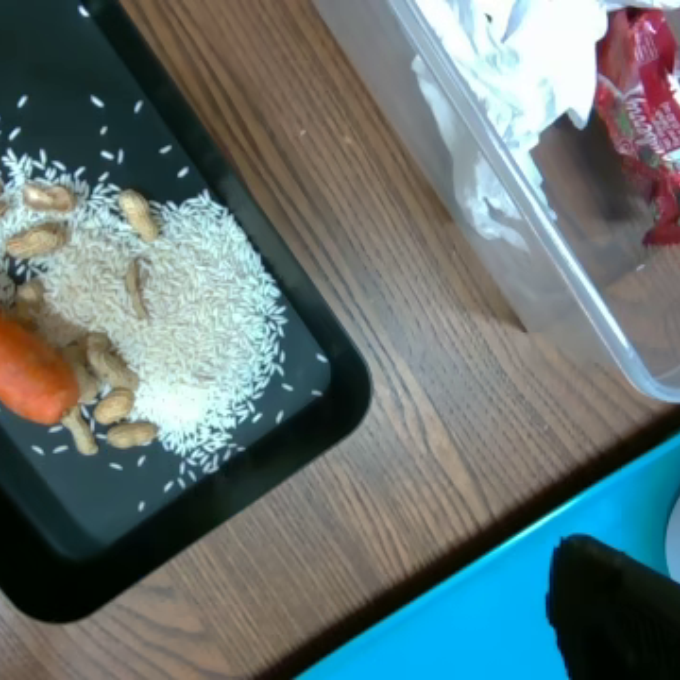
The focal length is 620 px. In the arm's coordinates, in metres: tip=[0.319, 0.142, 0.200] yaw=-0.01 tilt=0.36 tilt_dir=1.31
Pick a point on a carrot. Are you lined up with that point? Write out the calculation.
Carrot: at (17, 367)
Going straight down, the gripper lands at: (220, 367)
Offset right in the picture ≈ -0.087 m
Offset up in the picture ≈ 0.004 m
Picture right, in the arm's axes = (cos(yaw), sin(yaw)) = (cos(-0.01), sin(-0.01)) = (1.000, -0.010)
Picture up, in the arm's axes = (-sin(yaw), cos(yaw)) = (0.010, 1.000)
Move = offset right × picture right + offset up × picture up = -0.087 × (1.000, -0.010) + 0.004 × (0.010, 1.000) = (-0.087, 0.005) m
New position = tip + move = (0.319, 0.142) + (-0.087, 0.005) = (0.232, 0.147) m
Distance to move = √((-0.087)² + 0.005²) = 0.087 m
Lined up (within 0.02 m)? 0.087 ≥ 0.02, so no
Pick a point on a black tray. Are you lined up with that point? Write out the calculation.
Black tray: at (63, 565)
Going straight down, the gripper lands at: (220, 367)
Offset right in the picture ≈ -0.078 m
Offset up in the picture ≈ -0.101 m
Picture right, in the arm's axes = (cos(yaw), sin(yaw)) = (cos(-0.01), sin(-0.01)) = (1.000, -0.010)
Picture up, in the arm's axes = (-sin(yaw), cos(yaw)) = (0.010, 1.000)
Move = offset right × picture right + offset up × picture up = -0.078 × (1.000, -0.010) + (-0.101) × (0.010, 1.000) = (-0.079, -0.100) m
New position = tip + move = (0.319, 0.142) + (-0.079, -0.100) = (0.240, 0.042) m
Distance to move = √((-0.079)² + (-0.100)²) = 0.127 m
Lined up (within 0.02 m)? 0.127 ≥ 0.02, so no
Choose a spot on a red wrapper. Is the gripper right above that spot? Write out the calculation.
Red wrapper: at (639, 106)
Going straight down, the gripper lands at: (220, 367)
Offset right in the picture ≈ 0.173 m
Offset up in the picture ≈ 0.116 m
Picture right, in the arm's axes = (cos(yaw), sin(yaw)) = (cos(-0.01), sin(-0.01)) = (1.000, -0.010)
Picture up, in the arm's axes = (-sin(yaw), cos(yaw)) = (0.010, 1.000)
Move = offset right × picture right + offset up × picture up = 0.173 × (1.000, -0.010) + 0.116 × (0.010, 1.000) = (0.174, 0.114) m
New position = tip + move = (0.319, 0.142) + (0.174, 0.114) = (0.493, 0.256) m
Distance to move = √(0.174² + 0.114²) = 0.208 m
Lined up (within 0.02 m)? 0.208 ≥ 0.02, so no
